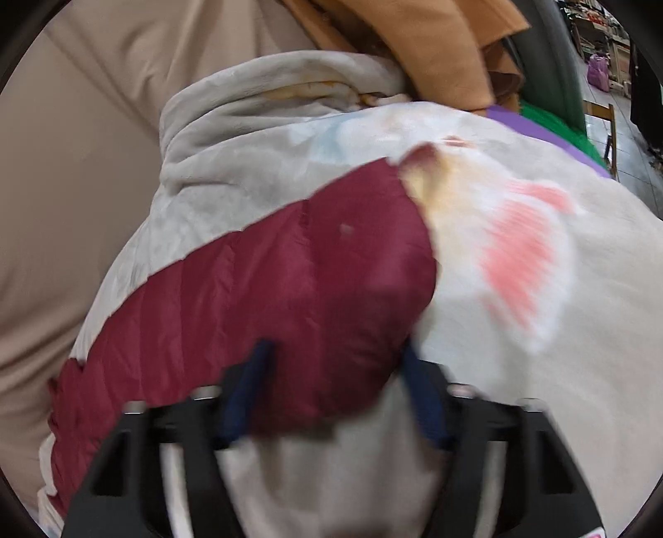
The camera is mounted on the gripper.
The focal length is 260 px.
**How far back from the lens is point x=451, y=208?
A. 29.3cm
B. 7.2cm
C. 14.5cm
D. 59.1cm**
C

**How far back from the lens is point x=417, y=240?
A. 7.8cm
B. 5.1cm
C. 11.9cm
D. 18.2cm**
C

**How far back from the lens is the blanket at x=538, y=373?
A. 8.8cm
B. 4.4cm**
A

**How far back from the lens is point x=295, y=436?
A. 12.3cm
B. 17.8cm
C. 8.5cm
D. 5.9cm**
A

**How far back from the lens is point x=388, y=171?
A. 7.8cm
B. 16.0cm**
B

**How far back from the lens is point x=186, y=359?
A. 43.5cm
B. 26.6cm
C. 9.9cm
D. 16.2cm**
D

